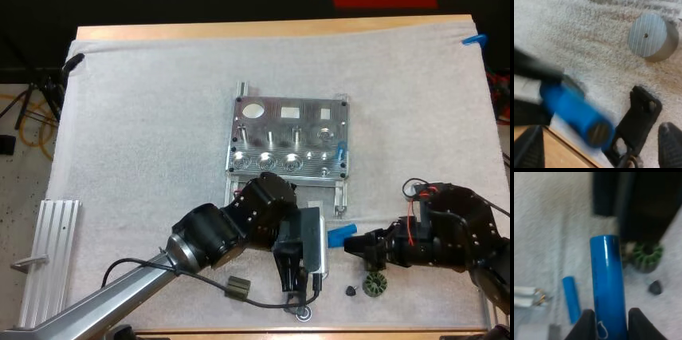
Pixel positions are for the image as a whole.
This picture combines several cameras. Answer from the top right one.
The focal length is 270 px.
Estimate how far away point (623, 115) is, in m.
0.340
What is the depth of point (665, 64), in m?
0.311
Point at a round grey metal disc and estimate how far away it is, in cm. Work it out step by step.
Position in the image: (651, 36)
Opposite edges: (631, 26), (676, 49)
Size in pixels = sqrt((676 - 631)^2 + (49 - 26)^2) = 51 px
Physical size: about 5.6 cm
Depth = focal length * physical size / size in pixels = 270 * 5.6 / 51 = 29.6 cm
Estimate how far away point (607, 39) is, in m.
0.374
